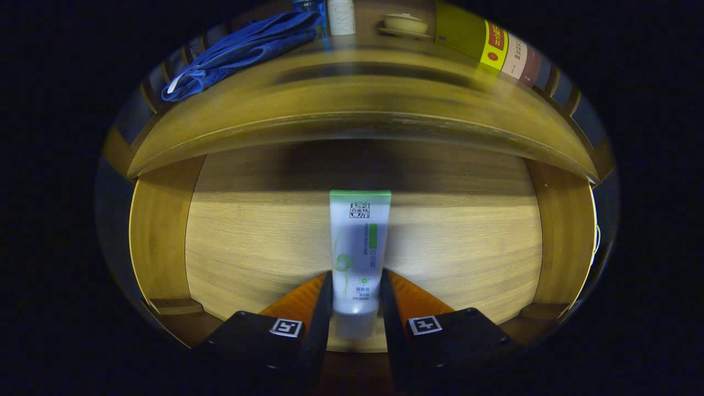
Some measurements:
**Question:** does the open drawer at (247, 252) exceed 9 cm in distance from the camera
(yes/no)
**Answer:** yes

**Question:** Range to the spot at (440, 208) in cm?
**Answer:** 16.1 cm

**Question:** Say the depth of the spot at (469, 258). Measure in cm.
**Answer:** 15.5 cm

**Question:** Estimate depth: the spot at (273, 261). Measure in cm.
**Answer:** 16.3 cm

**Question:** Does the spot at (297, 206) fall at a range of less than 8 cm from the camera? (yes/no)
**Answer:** no

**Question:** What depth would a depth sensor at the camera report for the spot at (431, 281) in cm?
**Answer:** 15.3 cm

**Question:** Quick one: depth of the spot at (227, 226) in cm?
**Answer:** 17.2 cm

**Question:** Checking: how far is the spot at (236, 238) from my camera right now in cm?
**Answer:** 17.0 cm

